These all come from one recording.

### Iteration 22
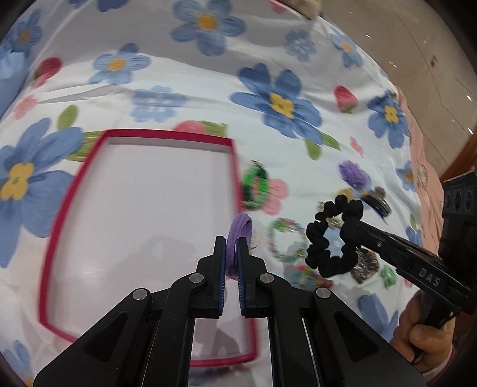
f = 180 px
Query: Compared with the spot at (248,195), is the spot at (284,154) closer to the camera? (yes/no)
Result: No.
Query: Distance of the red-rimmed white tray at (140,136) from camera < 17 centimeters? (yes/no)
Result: No.
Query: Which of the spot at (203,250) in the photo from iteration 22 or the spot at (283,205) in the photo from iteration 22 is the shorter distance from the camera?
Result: spot at (203,250) in the photo from iteration 22

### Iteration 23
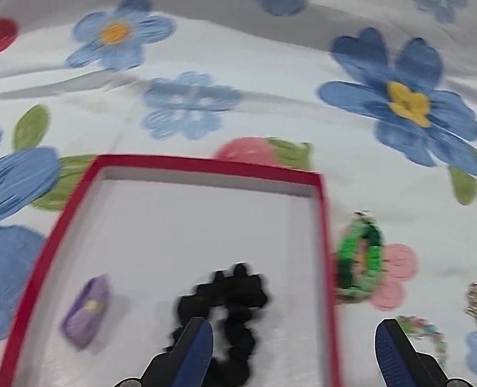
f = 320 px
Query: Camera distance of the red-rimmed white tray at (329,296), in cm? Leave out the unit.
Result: 20
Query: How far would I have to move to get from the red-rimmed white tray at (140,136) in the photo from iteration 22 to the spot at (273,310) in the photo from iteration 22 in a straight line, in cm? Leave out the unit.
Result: 29
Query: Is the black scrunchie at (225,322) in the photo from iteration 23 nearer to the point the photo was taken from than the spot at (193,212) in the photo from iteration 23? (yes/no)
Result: Yes.
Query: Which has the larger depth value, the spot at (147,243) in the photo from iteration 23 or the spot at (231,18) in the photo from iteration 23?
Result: spot at (231,18) in the photo from iteration 23
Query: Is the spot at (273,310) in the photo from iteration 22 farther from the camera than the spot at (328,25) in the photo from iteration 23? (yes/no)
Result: No.
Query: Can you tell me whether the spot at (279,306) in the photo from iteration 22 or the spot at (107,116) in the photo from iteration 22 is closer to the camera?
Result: spot at (279,306) in the photo from iteration 22
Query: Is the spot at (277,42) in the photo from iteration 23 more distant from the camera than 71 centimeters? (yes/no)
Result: No.
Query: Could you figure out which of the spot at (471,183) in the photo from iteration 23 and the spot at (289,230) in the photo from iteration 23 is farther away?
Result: spot at (471,183) in the photo from iteration 23
